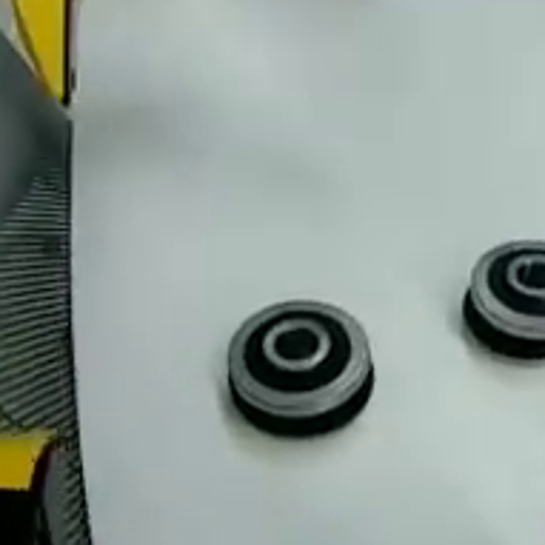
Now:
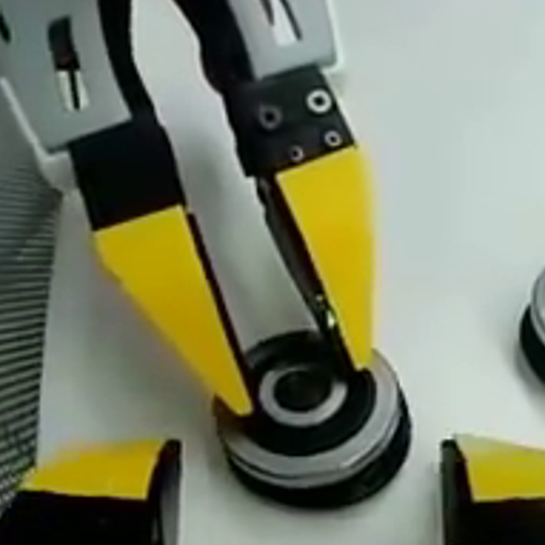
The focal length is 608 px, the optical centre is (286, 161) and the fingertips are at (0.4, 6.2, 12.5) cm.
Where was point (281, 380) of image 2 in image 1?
[281, 335]
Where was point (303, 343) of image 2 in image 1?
[301, 309]
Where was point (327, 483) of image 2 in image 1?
[310, 414]
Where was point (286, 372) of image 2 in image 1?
[286, 329]
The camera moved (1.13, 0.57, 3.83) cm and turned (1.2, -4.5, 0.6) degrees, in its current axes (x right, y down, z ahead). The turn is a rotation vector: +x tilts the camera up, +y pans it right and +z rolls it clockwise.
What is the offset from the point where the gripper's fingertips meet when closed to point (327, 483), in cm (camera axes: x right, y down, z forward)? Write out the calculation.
In image 1: (310, 414)
Lens distortion: too large to triangulate
Estimated depth ~ 11.4 cm
Right of the camera ~ 0.8 cm
Down from the camera ~ 6.7 cm
From the fingertips = (right, down, depth) - fingertips = (0.8, 6.7, 11.4) - (0.4, 6.2, 12.5) = (0.4, 0.5, -1.1) cm
If I closed now, would that point be between the fingertips? yes
